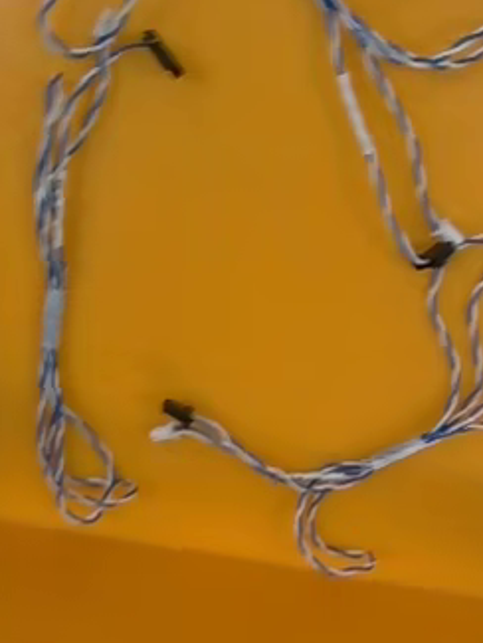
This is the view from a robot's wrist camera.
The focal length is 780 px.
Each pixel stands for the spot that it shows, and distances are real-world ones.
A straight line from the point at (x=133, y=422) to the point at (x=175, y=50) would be 11.6cm long.
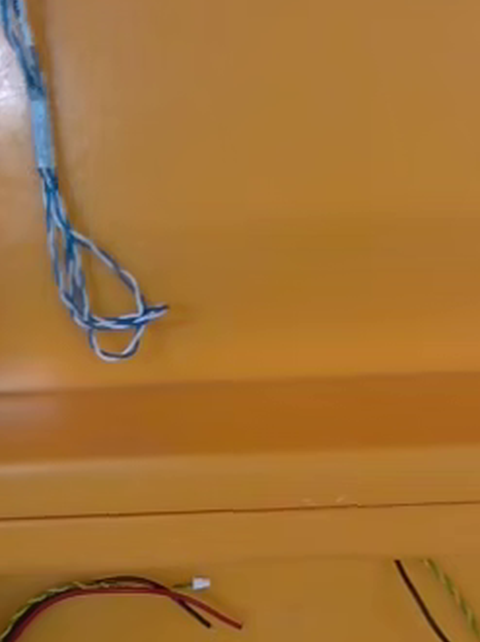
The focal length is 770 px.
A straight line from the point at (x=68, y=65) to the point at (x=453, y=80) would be 11.4cm long.
